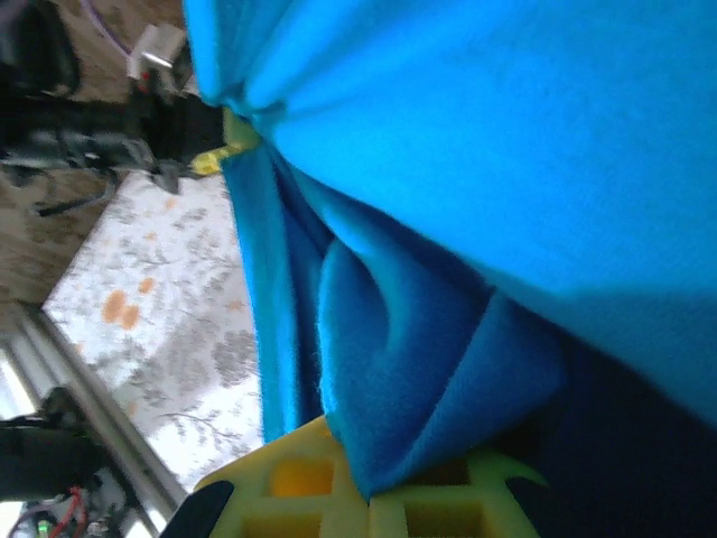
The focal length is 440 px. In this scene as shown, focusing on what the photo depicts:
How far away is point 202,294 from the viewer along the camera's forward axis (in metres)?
0.44

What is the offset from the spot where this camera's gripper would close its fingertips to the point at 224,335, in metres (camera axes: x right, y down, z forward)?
(-0.129, 0.027, 0.314)

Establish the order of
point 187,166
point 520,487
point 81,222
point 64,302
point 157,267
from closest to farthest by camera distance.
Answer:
1. point 520,487
2. point 187,166
3. point 157,267
4. point 64,302
5. point 81,222

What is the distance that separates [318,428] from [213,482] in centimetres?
2.2

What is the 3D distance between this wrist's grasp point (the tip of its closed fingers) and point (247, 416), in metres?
0.30

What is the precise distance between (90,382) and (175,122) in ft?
1.01

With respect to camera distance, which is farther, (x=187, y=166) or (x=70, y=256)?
(x=70, y=256)

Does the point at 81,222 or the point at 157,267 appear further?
the point at 81,222

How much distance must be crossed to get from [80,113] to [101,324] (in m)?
0.26

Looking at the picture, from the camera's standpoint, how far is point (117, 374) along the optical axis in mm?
461

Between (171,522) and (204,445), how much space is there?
35.4cm

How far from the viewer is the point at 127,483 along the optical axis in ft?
1.29

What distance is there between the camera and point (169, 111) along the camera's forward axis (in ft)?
1.18

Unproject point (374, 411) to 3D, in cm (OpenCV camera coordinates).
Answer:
(0.2, 2.3, 7.0)

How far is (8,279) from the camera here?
0.61 metres

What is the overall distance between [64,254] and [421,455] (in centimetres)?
75.0

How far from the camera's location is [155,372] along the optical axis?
43.3cm

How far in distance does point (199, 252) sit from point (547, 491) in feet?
1.50

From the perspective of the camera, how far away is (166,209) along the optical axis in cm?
53.1

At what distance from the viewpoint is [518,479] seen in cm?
6.3

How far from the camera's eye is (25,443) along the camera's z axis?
1.240 feet

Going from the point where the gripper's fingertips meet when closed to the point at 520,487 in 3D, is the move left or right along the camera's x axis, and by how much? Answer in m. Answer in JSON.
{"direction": "right", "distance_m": 0.021}

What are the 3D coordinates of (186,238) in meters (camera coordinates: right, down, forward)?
(-0.197, -0.034, 0.490)

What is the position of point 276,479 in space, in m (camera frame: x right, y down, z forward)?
(-0.014, 0.033, 0.069)

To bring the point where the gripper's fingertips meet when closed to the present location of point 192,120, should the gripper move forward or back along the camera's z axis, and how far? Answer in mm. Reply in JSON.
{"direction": "forward", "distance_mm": 269}

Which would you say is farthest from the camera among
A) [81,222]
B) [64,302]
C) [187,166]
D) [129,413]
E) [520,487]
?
[81,222]

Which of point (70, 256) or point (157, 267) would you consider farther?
point (70, 256)
